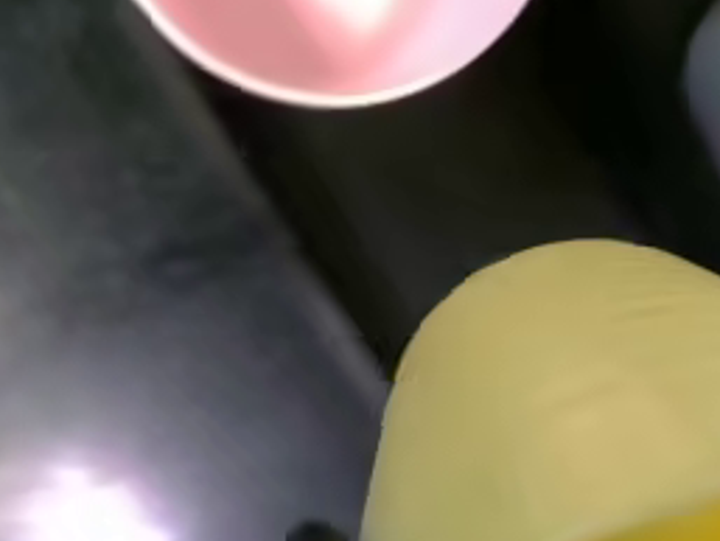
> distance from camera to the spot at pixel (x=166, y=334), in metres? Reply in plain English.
The camera is separated from the spot at pixel (x=166, y=334) by 0.242 m.
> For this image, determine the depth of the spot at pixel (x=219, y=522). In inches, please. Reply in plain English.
In camera coordinates, the spot at pixel (x=219, y=522) has a depth of 9.9 in.
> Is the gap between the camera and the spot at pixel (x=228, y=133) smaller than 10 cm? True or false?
false
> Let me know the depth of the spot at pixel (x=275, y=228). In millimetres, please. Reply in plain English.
The distance between the lens and the spot at pixel (x=275, y=228) is 246 mm.
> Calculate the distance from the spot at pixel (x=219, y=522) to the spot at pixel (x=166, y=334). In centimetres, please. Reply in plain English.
The estimated distance from the spot at pixel (x=166, y=334) to the spot at pixel (x=219, y=522) is 5.6 cm.
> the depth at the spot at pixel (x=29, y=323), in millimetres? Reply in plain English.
In camera coordinates, the spot at pixel (x=29, y=323) has a depth of 234 mm.
